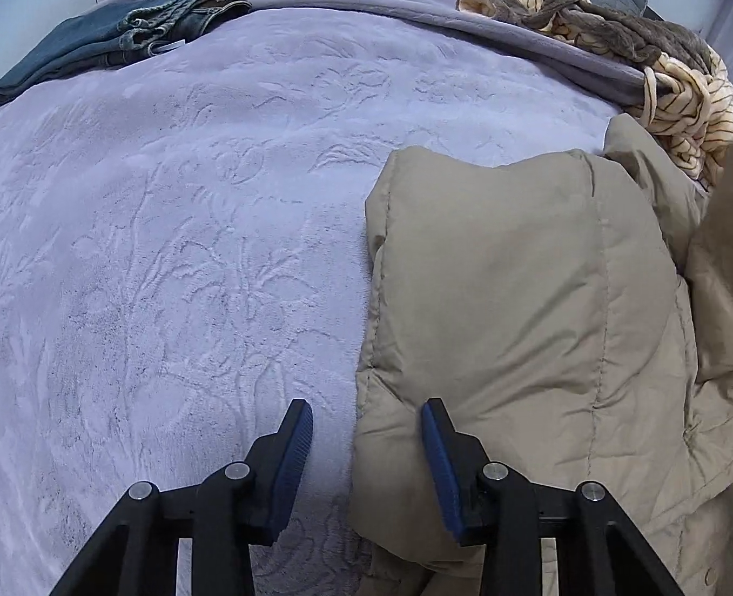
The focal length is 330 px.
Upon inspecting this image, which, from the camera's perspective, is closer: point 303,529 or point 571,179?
point 303,529

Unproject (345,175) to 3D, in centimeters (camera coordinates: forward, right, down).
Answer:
(16.8, -1.1, -6.5)

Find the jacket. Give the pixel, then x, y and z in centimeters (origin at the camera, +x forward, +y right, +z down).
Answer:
[525, 305], at (11.2, 5.8, 0.2)

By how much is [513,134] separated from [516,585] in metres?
0.26

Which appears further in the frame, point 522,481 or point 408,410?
point 408,410

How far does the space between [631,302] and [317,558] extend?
6.66 inches

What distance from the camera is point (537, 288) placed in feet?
0.37

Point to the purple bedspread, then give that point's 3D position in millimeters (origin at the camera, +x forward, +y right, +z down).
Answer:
[146,276], at (120, -93, -11)

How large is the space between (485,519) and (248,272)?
0.12 meters

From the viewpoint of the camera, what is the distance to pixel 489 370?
10.5cm

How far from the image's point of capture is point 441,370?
0.11 m

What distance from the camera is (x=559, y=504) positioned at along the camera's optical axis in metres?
0.06

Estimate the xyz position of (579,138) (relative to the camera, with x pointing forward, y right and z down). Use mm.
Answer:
(237, 196, -152)

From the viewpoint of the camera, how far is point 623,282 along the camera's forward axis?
0.389 ft

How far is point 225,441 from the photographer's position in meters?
0.10

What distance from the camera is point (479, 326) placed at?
110 millimetres

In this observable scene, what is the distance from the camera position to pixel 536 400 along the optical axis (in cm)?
10.5

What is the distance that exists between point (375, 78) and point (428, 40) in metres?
0.14

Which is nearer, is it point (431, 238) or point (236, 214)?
point (431, 238)
